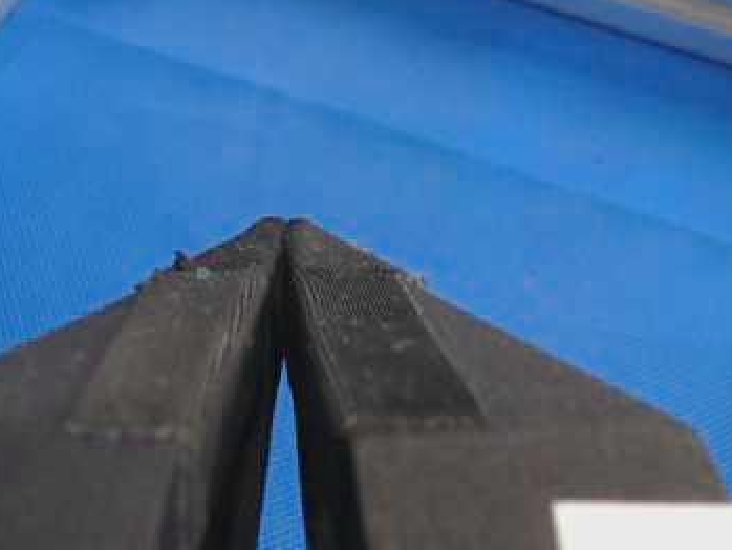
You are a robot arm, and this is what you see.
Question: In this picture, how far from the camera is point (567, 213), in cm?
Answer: That's 29.1 centimeters.

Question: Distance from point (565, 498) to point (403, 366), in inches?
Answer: Somewhere around 0.9 inches.

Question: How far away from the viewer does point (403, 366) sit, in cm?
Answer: Depth: 9.6 centimeters.

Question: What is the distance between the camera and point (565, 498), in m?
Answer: It's 0.074 meters away.

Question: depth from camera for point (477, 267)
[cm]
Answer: About 28.0 centimeters from the camera.

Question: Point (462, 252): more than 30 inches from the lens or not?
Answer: No.

